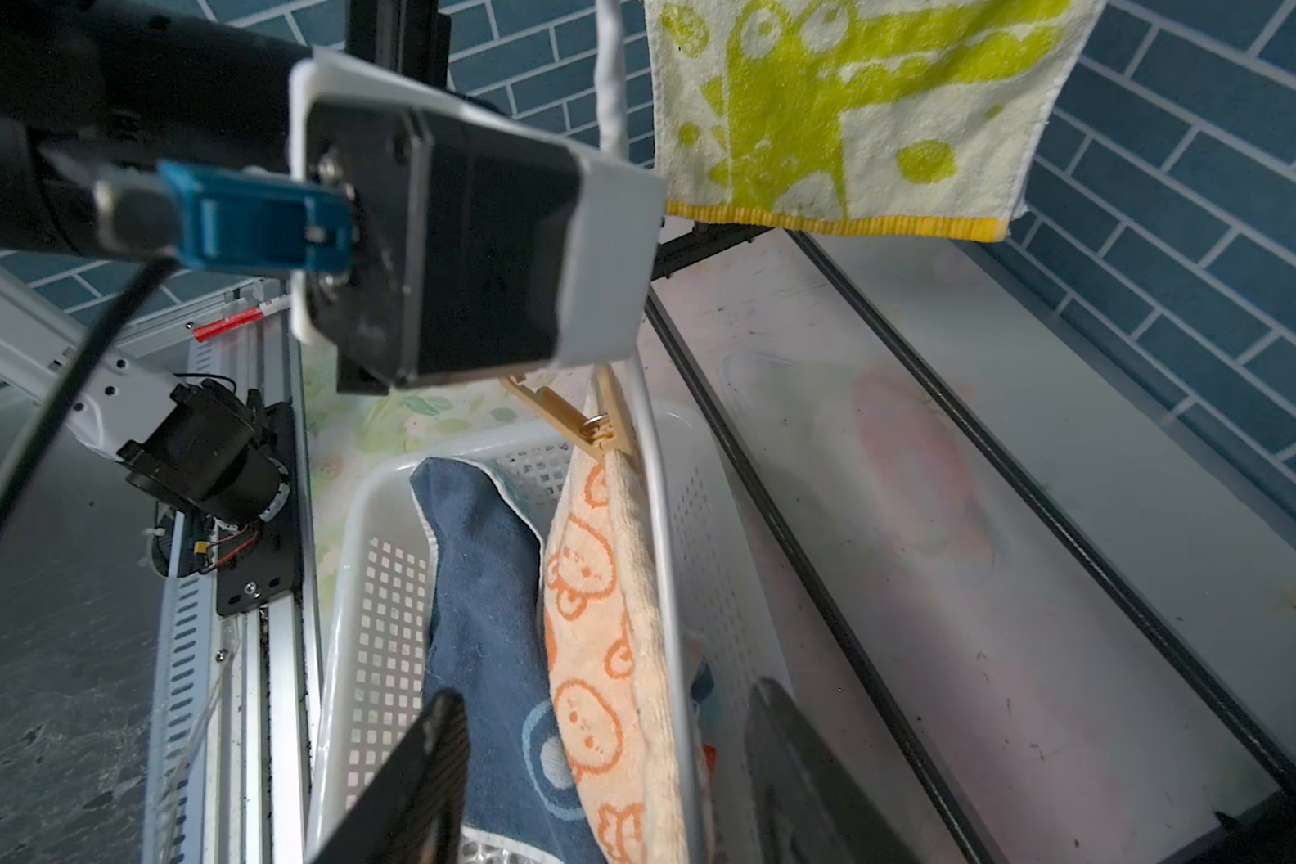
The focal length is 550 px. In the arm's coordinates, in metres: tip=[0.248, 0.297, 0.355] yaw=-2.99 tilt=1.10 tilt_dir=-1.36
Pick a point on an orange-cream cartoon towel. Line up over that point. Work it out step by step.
Orange-cream cartoon towel: pixel (872, 20)
Where the gripper would land: (651, 795)
Offset right in the image ≈ 0.144 m
Offset up in the image ≈ 0.316 m
Image right, in the arm's axes = (cos(yaw), sin(yaw)) = (cos(-2.99), sin(-2.99)) = (-0.989, -0.151)
Image up, in the arm's axes = (-sin(yaw), cos(yaw)) = (0.151, -0.989)
Move = offset right · image right + offset up · image up = 0.144 · (-0.989, -0.151) + 0.316 · (0.151, -0.989) = (-0.095, -0.334) m
Target = tip + move = (0.248, 0.297) + (-0.095, -0.334) = (0.153, -0.037) m
Length of the move = √((-0.095)² + (-0.334)²) = 0.347 m
Lined up to begin with (within 0.02 m)? 0.347 ≥ 0.02, so no
